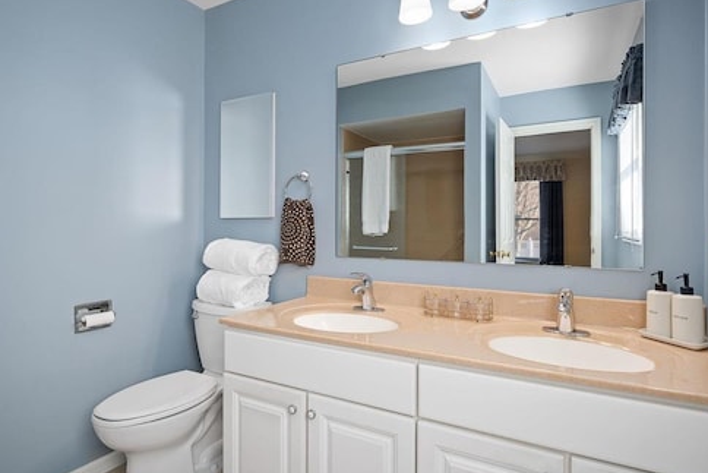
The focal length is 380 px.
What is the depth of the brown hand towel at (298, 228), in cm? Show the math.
Opposite edges: (300, 198), (298, 266)
True size: about 33.5 cm
Size in pixels = sqrt((300 - 298)^2 + (266 - 198)^2) = 68 px
Depth = focal length * true size / size in pixels = 380 * 33.5 / 68 = 187.2 cm
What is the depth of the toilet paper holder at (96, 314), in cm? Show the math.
Opposite edges: (73, 320), (115, 312)
True size: about 19.0 cm
Size in pixels = sqrt((115 - 73)^2 + (320 - 312)^2) = 43 px
Depth = focal length * true size / size in pixels = 380 * 19.0 / 43 = 167.9 cm
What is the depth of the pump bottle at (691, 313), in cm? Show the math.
Opposite edges: (687, 273), (687, 344)
True size: about 20.0 cm
Size in pixels = 344 - 273 = 71 px
Depth = focal length * true size / size in pixels = 380 * 20.0 / 71 = 107.0 cm
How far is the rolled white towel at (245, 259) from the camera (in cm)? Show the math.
Opposite edges: (203, 251), (278, 263)
True size: about 38.3 cm
Size in pixels = sqrt((278 - 203)^2 + (263 - 251)^2) = 76 px
Depth = focal length * true size / size in pixels = 380 * 38.3 / 76 = 191.5 cm
